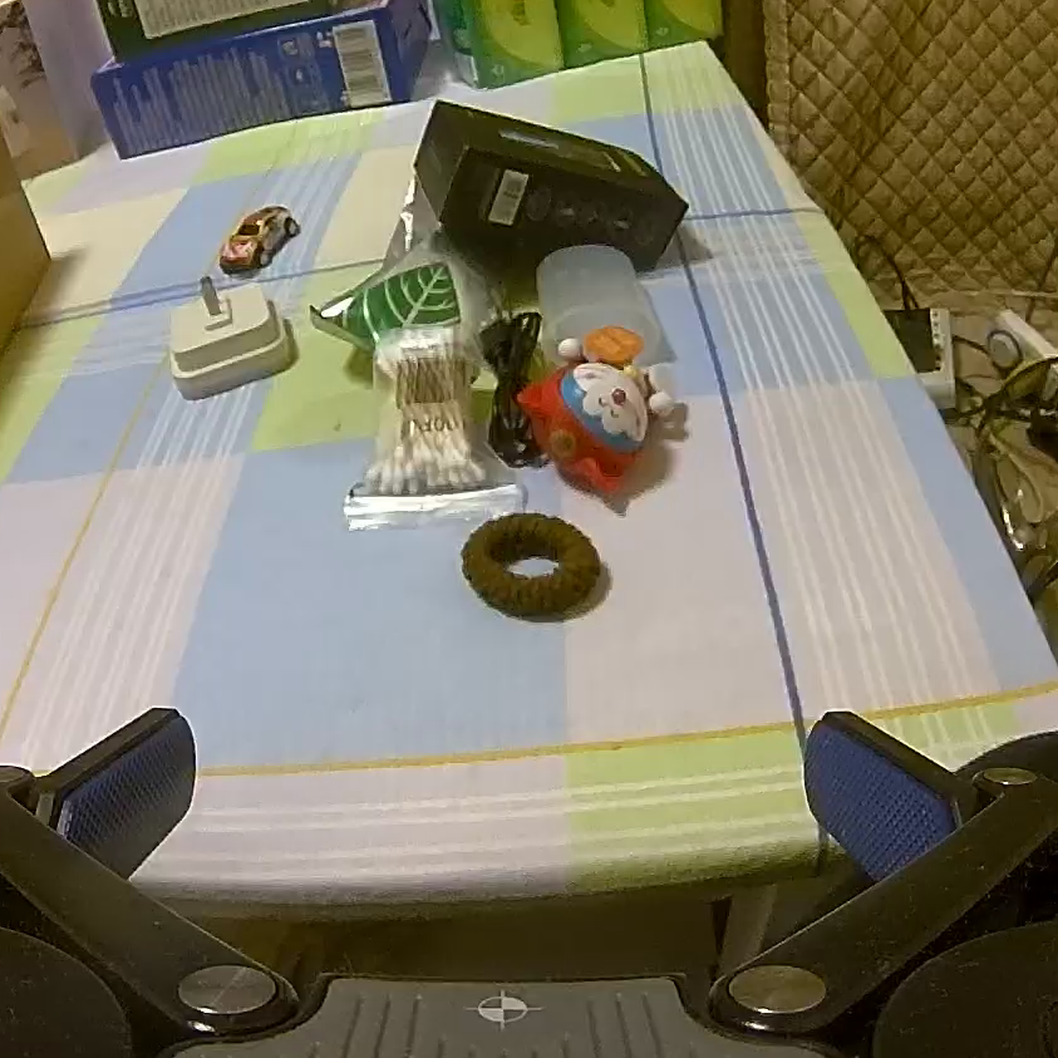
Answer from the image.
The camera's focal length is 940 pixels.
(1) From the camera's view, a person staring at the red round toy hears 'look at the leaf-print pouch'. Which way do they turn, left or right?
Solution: left
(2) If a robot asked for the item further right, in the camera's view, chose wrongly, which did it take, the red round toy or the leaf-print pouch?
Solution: the leaf-print pouch
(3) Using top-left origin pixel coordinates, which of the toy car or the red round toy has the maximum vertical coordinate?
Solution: the red round toy
